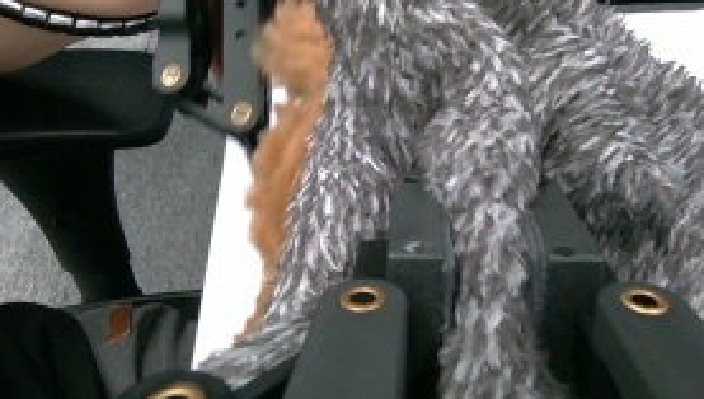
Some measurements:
Question: Not the pixel distance, the real one: how far is the spot at 352,52 from the grey cloth at 489,285?
(A) 3.2 inches (B) 5.4 inches (C) 1.9 inches
Answer: C

Question: Is the spot at 677,351 in excess of 4.1 inches from the lens?
(A) Yes (B) No
Answer: B

Question: Can you measure the spot at 120,120 to the spot at 504,72?
(A) 27.0 inches (B) 14.0 inches
Answer: B

Question: How much larger is the depth of the spot at 252,298 than that of the grey cloth at 489,285?
(A) 1.1 inches (B) 10.8 inches (C) 2.4 inches (D) 5.1 inches
Answer: B

